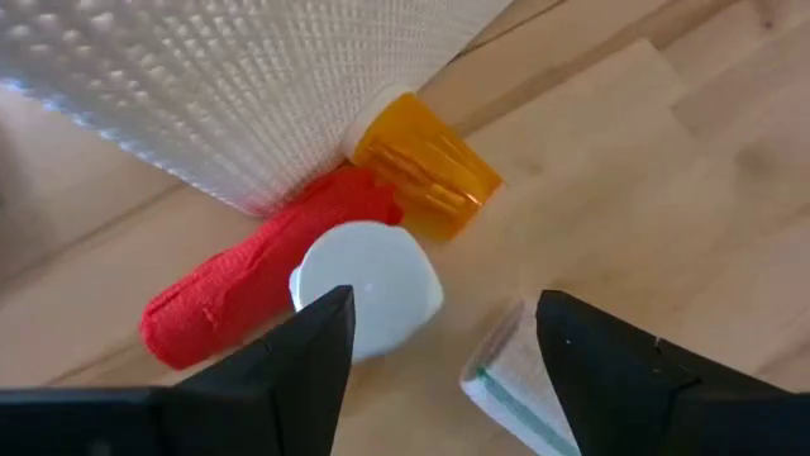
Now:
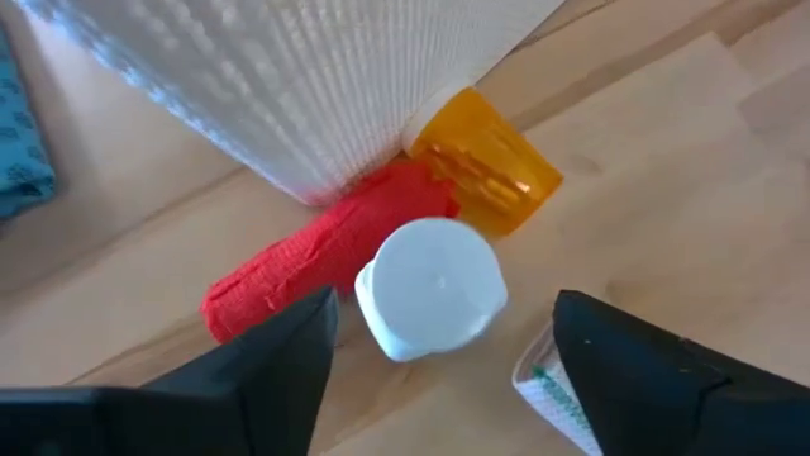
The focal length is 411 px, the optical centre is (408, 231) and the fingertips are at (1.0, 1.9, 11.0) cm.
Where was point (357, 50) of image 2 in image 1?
[271, 59]
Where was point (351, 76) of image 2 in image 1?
[269, 86]
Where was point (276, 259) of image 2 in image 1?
[216, 270]
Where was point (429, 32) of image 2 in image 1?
[353, 41]
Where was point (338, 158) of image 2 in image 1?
[271, 168]
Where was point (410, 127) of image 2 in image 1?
[350, 134]
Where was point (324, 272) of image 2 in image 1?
[265, 281]
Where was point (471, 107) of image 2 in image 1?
[410, 112]
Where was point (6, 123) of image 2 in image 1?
out of view
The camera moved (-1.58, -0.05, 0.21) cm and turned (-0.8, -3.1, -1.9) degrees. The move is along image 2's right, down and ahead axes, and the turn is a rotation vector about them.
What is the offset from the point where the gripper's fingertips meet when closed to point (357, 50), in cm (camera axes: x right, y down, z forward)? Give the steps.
Same point in image 1: (271, 59)
Lens distortion: small
Corrected for the turn = (271, 59) rotated by (0.8, 3.1, 1.9) degrees = (300, 51)
Disparity in x = 300 − 357 = -57 px
Pixels from centre = 300 − 408 = -108 px
Depth = (focal length × move right − pixels from centre × move ahead) ÷ disparity = (411 × (-1.58) − (-108) × 0.21) ÷ (-57) = (-649.38 − (-22.68)) ÷ (-57) = -626.7 ÷ (-57) = 11.0 cm
Right of the camera = (x − centre x) × depth ÷ focal length = (357 − 408) × 11.0 ÷ 411 = -1.4 cm
Down from the camera = (y − centre y) × depth ÷ focal length = (50 − 231) × 11.0 ÷ 411 = -4.8 cm
Offset = (right, down, depth) − fingertips = (-1.4, -4.8, 11.0) − (1.0, 1.9, 11.0) = (-2.4, -6.7, 0.0) cm
Would closing now pinch that exact spot? no
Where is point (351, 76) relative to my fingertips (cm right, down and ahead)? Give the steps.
Same point in image 1: (269, 86)
Lens distortion: small
Corrected for the turn = (269, 86) rotated by (0.8, 3.1, 1.9) degrees = (298, 78)
Disparity in x = 298 − 351 = -53 px
Pixels from centre = 298 − 408 = -110 px
Depth = (focal length × move right − pixels from centre × move ahead) ÷ disparity = (411 × (-1.58) − (-110) × 0.21) ÷ (-53) = (-649.38 − (-23.1)) ÷ (-53) = -626.28 ÷ (-53) = 11.8 cm
Right of the camera = (x − centre x) × depth ÷ focal length = (351 − 408) × 11.8 ÷ 411 = -1.6 cm
Down from the camera = (y − centre y) × depth ÷ focal length = (76 − 231) × 11.8 ÷ 411 = -4.5 cm
Offset = (right, down, depth) − fingertips = (-1.6, -4.5, 11.8) − (1.0, 1.9, 11.0) = (-2.6, -6.4, 0.8) cm
Would closing now pinch that exact spot? no
